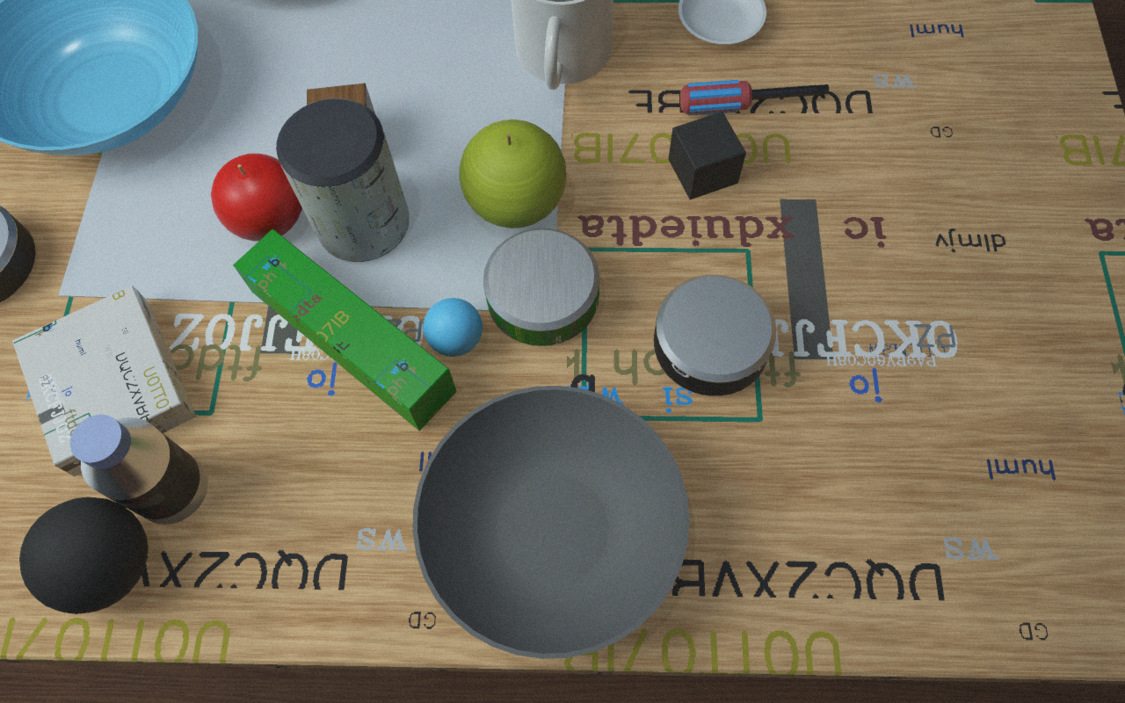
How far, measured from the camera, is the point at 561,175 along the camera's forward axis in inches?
26.72

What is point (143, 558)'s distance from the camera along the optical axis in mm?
587

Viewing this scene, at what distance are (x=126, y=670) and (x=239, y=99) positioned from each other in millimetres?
802

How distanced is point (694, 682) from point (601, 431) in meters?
0.666

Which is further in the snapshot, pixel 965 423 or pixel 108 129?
pixel 108 129

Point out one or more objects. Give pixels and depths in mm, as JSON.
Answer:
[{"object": "ball", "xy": [83, 555], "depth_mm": 553}, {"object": "mug", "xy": [566, 32], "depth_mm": 723}]

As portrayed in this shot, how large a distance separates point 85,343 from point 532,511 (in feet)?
1.128

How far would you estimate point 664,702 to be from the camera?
1.154 m

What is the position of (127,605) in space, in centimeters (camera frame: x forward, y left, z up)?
(60.8, 28.9, -16.9)

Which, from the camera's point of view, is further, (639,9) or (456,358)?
(639,9)

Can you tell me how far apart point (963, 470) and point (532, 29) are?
0.466m

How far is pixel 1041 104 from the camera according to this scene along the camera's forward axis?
0.761 metres

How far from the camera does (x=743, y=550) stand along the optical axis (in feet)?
2.016

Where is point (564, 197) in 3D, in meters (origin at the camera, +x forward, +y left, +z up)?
(0.733, -0.002, 0.124)

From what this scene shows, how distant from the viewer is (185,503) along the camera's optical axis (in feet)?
2.021

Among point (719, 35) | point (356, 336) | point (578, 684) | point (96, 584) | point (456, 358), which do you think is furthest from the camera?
point (578, 684)

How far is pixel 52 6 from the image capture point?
780 millimetres

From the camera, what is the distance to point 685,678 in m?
1.165
